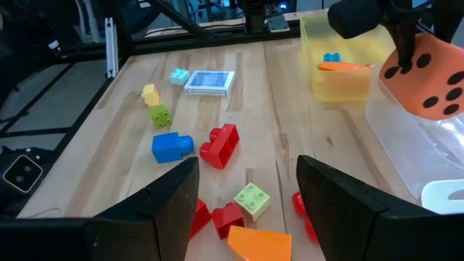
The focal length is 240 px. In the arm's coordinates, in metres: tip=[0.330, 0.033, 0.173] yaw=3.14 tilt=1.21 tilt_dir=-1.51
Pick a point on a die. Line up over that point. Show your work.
Die: at (428, 76)
Going straight down, the gripper lands: below the image
Gap right in the image ≈ 0.204 m
Gap up in the image ≈ 0.169 m
Image right, in the arm's axes = (cos(yaw), sin(yaw)) = (cos(3.14), sin(3.14)) = (-1.000, 0.002)
Image up, in the arm's axes = (-sin(yaw), cos(yaw)) = (-0.002, -1.000)
Move = gap right * image right + gap up * image up = 0.204 * (-1.000, 0.002) + 0.169 * (-0.002, -1.000) = (-0.204, -0.169) m
Target = tip + move = (0.330, 0.033) + (-0.204, -0.169) = (0.126, -0.136) m
Distance to move = sqrt((-0.204)^2 + (-0.169)^2) = 0.265 m
Already lined up (within 0.02 m)? 0.265 >= 0.02, so no
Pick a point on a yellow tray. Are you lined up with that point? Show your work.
Yellow tray: at (341, 86)
Going straight down, the gripper lands: below the image
Gap right in the image ≈ 0.154 m
Gap up in the image ≈ 0.278 m
Image right, in the arm's axes = (cos(yaw), sin(yaw)) = (cos(3.14), sin(3.14)) = (-1.000, 0.002)
Image up, in the arm's axes = (-sin(yaw), cos(yaw)) = (-0.002, -1.000)
Move = gap right * image right + gap up * image up = 0.154 * (-1.000, 0.002) + 0.278 * (-0.002, -1.000) = (-0.155, -0.278) m
Target = tip + move = (0.330, 0.033) + (-0.155, -0.278) = (0.175, -0.245) m
Distance to move = sqrt((-0.155)^2 + (-0.278)^2) = 0.318 m
Lined up (within 0.02 m)? 0.318 >= 0.02, so no
